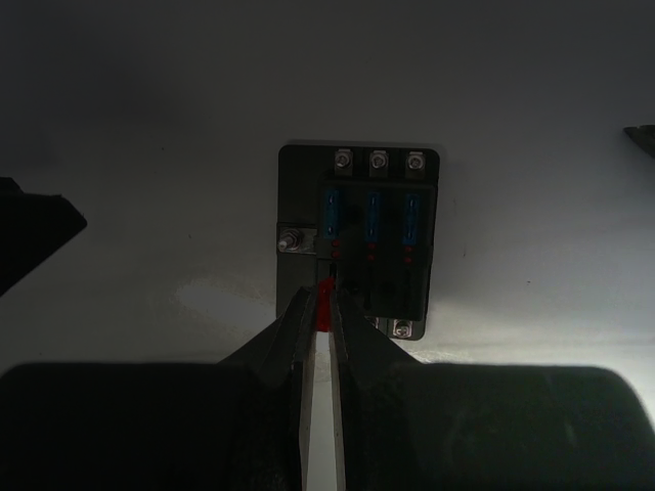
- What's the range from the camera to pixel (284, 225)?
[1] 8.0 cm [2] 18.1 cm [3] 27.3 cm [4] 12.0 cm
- [2]
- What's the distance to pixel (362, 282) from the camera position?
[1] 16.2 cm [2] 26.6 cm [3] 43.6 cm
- [1]
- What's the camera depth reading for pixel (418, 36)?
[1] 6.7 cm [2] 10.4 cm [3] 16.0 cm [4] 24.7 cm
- [3]
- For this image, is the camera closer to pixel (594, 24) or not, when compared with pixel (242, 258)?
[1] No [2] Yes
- [2]
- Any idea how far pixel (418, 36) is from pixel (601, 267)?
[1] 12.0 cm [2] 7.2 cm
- [1]
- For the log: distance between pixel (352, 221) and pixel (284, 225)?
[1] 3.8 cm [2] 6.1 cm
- [1]
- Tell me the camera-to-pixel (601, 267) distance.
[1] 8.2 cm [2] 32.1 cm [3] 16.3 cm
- [3]
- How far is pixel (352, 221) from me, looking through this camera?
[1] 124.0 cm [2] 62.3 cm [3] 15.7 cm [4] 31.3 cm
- [3]
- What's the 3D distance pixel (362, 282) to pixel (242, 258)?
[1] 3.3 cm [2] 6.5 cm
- [2]
